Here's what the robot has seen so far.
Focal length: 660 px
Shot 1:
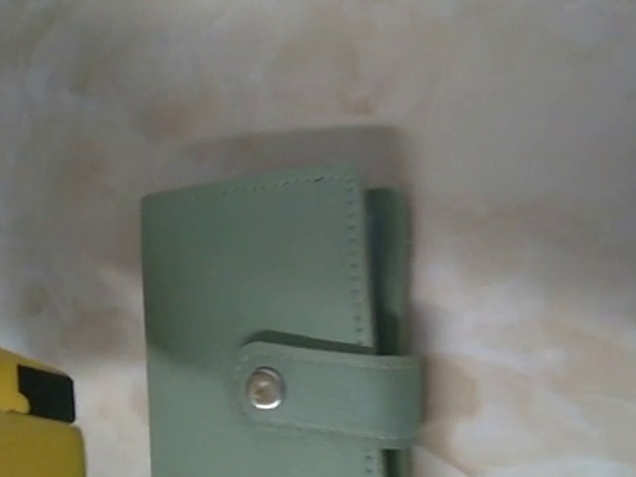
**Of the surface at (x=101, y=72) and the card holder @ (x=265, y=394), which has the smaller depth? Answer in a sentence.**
Between the surface at (x=101, y=72) and the card holder @ (x=265, y=394), the lens is nearest to the card holder @ (x=265, y=394).

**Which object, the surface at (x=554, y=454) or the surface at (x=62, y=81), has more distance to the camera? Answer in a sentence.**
As for the surface at (x=554, y=454) and the surface at (x=62, y=81), the farther away is the surface at (x=62, y=81).

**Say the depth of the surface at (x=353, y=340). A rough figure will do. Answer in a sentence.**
The surface at (x=353, y=340) has a depth from the camera of 15 cm.

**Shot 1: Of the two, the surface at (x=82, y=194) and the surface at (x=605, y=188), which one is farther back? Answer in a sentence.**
Of the surface at (x=82, y=194) and the surface at (x=605, y=188), the one farther from the camera is the surface at (x=82, y=194).

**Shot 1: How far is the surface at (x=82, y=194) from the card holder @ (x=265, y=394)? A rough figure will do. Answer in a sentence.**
A straight line from the surface at (x=82, y=194) to the card holder @ (x=265, y=394) would be 11 cm long.

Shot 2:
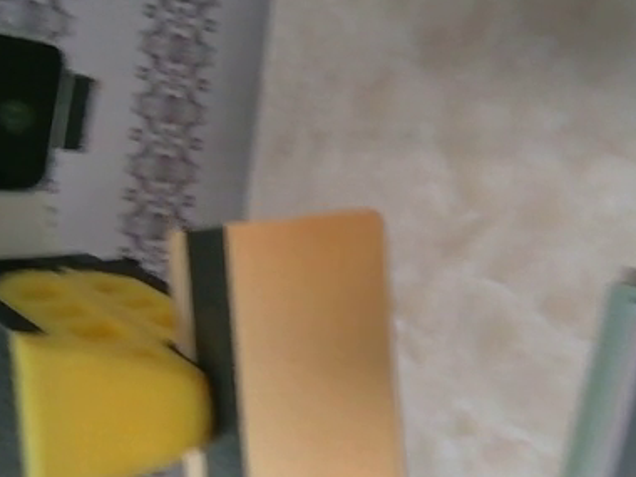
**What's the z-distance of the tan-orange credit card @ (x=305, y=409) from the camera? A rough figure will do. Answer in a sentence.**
Looking through the camera, the tan-orange credit card @ (x=305, y=409) is about 12 cm away.

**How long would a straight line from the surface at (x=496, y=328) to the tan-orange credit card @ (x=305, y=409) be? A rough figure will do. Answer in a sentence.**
The surface at (x=496, y=328) and the tan-orange credit card @ (x=305, y=409) are 21 cm apart.

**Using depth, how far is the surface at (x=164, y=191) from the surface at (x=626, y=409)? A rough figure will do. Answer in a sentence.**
The 3D distance between the surface at (x=164, y=191) and the surface at (x=626, y=409) comes to 54 cm.

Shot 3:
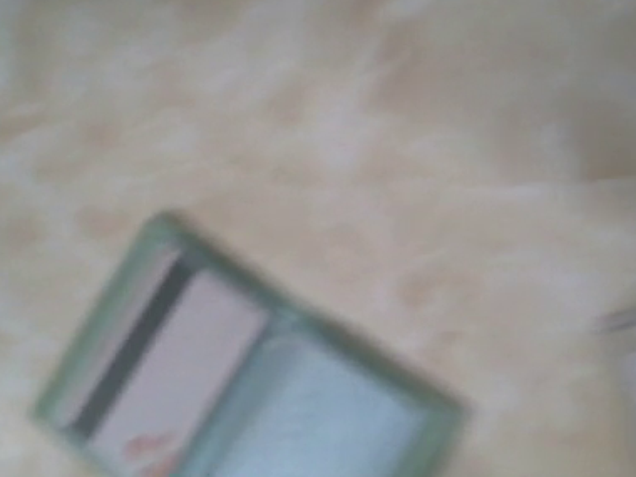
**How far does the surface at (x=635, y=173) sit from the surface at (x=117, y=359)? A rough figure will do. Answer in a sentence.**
Measured in 3D, the distance from the surface at (x=117, y=359) to the surface at (x=635, y=173) is 22 cm.

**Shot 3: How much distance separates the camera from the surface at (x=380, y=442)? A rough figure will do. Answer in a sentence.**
Along the camera's viewing axis, the surface at (x=380, y=442) is 23 cm out.

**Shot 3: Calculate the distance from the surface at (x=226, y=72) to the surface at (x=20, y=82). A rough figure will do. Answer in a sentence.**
The vector from the surface at (x=226, y=72) to the surface at (x=20, y=82) has a length of 12 cm.

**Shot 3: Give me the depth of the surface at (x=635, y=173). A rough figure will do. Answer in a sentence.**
The surface at (x=635, y=173) appears at a camera distance of 23 cm.

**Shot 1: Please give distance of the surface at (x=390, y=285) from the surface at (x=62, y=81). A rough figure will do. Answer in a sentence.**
The distance of the surface at (x=390, y=285) from the surface at (x=62, y=81) is about 15 cm.

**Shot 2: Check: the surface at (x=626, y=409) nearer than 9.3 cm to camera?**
Nope

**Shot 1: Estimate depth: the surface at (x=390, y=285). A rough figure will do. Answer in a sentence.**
The camera is separated from the surface at (x=390, y=285) by 16 cm.

